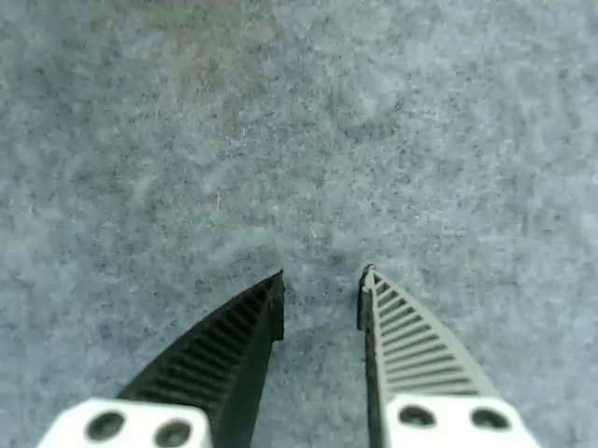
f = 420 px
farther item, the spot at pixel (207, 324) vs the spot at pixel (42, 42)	spot at pixel (42, 42)
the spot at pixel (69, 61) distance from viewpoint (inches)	5.9
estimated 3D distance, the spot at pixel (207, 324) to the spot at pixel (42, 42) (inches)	4.6
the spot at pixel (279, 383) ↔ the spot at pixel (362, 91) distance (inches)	4.0
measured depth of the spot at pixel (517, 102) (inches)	5.3
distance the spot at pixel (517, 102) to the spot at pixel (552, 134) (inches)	0.6
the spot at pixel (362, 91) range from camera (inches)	5.5
